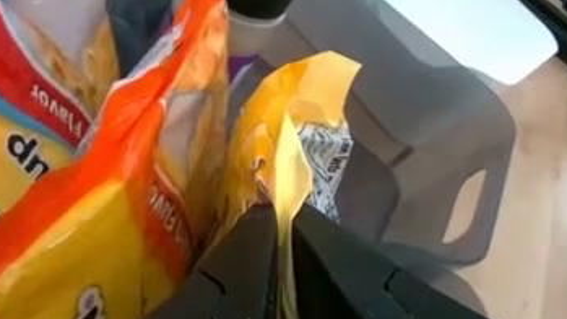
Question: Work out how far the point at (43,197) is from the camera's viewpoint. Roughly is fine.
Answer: 8 cm.

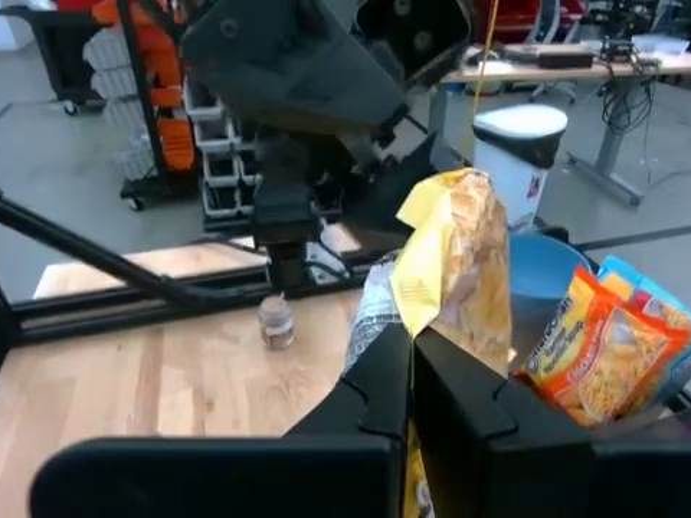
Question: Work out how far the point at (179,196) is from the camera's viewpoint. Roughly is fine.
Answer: 269 cm.

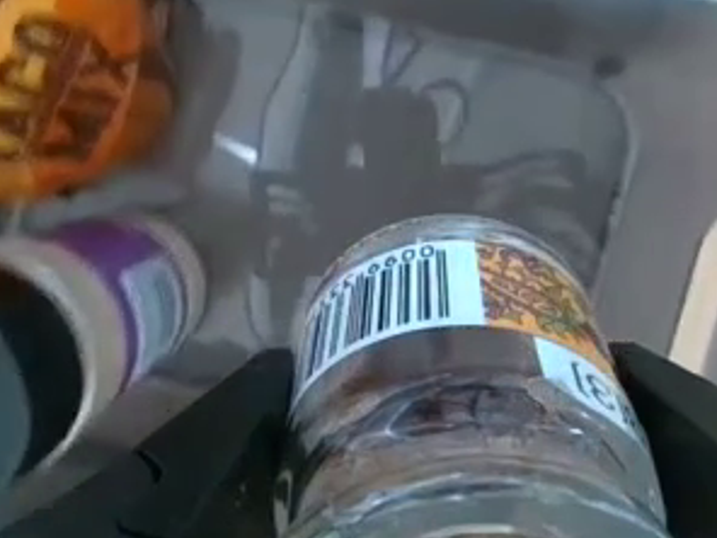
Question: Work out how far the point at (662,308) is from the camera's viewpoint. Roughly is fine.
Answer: 23 cm.

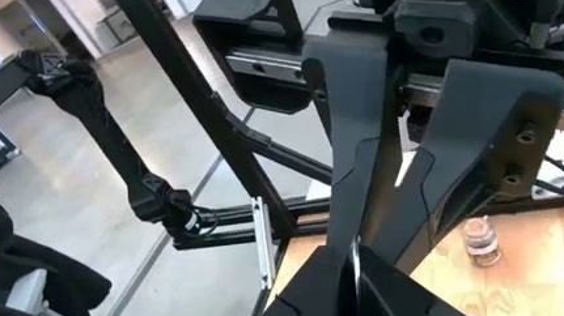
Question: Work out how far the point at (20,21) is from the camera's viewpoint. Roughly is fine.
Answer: 499 cm.

